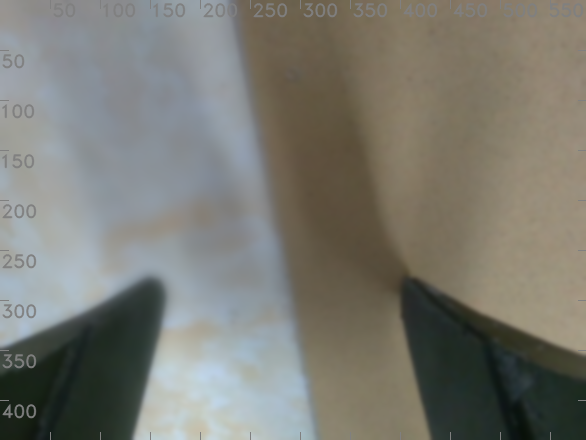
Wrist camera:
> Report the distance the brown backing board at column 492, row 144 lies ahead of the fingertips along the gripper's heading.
0.8 in
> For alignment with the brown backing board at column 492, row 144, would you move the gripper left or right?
Right
